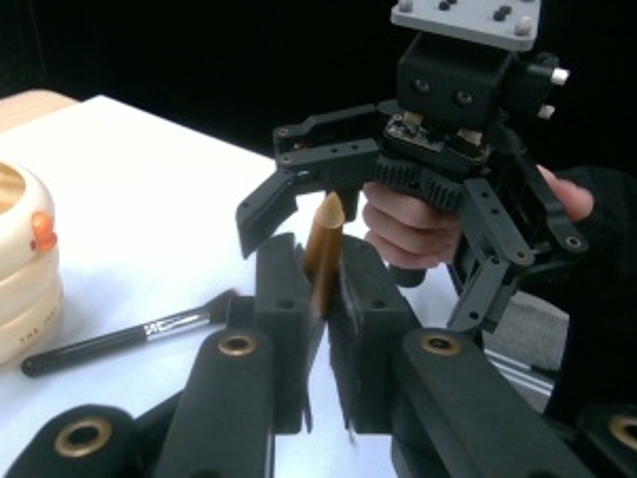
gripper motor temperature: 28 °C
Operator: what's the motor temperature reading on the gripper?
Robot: the gripper motor is reading 28 °C.
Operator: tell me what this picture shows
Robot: a black gripper works over a white surface while a person holds a second, similar gripper across from it.
Operator: Could you check which is nearer to the camera, the thin brush at (324, 244) or the point at (106, 388)?
Robot: The thin brush at (324, 244).
Operator: What's the front-to-back distance from the point at (265, 227) to the point at (339, 51), relative to the camera?
Robot: Approx. 0.629 meters.
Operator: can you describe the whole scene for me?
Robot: two black mechanical grippers are at a white-covered table, one close to the camera and the other held in a person's hand. a black-handled brush lies on the table, and a cream-coloured ridged container with an orange detail sits at the left edge. the background is very dark.
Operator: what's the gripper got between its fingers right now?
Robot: it's holding a thin, tan object with a pointed tip.
